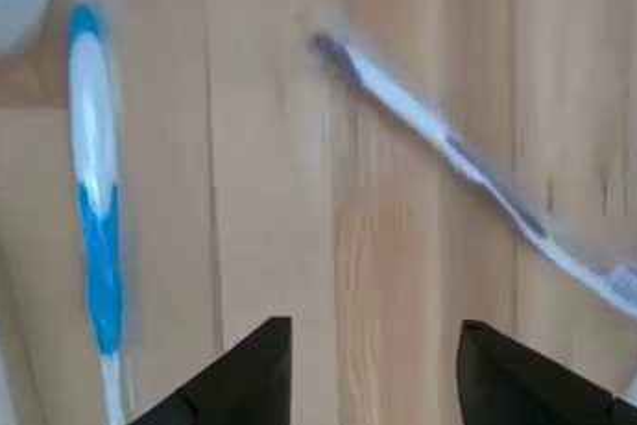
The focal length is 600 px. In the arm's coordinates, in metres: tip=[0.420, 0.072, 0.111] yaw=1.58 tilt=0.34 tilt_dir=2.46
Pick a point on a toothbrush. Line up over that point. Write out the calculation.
Toothbrush: pixel (624, 287)
Going straight down, the gripper lands at: (278, 260)
Gap right in the picture ≈ 0.152 m
Gap up in the picture ≈ -0.014 m
Picture right, in the arm's axes = (cos(yaw), sin(yaw)) = (cos(1.58), sin(1.58)) = (-0.009, 1.000)
Picture up, in the arm's axes = (-sin(yaw), cos(yaw)) = (-1.000, -0.009)
Move = gap right × picture right + gap up × picture up = 0.152 × (-0.009, 1.000) + (-0.014) × (-1.000, -0.009) = (0.013, 0.152) m
Target = tip + move = (0.420, 0.072) + (0.013, 0.152) = (0.433, 0.224) m
Distance to move = √(0.013² + 0.152²) = 0.153 m
Lined up already (within 0.02 m)? 0.153 ≥ 0.02, so no
